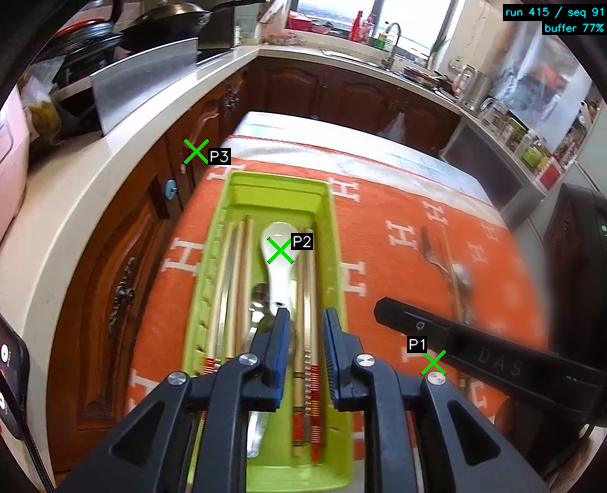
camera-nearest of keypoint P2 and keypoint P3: Keypoint P2
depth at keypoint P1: 21.0 centimetres
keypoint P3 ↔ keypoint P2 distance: 39.4 centimetres
